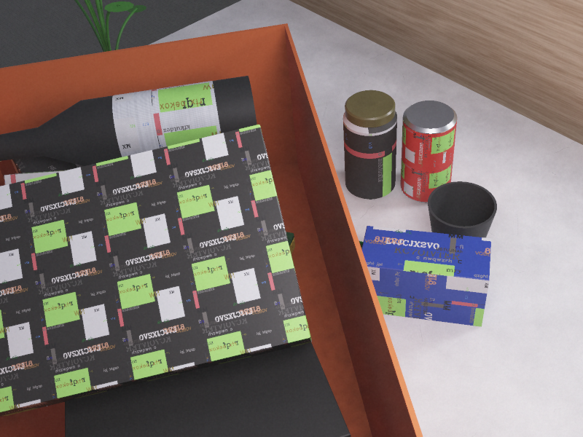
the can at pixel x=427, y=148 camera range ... 36 inches
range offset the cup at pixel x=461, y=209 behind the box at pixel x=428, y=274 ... 5 inches
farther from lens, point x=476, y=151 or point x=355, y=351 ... Point x=476, y=151
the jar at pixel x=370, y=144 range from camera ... 36 inches
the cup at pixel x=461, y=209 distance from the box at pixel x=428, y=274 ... 6 inches
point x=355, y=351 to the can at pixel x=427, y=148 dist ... 11 inches
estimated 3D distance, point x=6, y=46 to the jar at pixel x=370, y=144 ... 84 inches
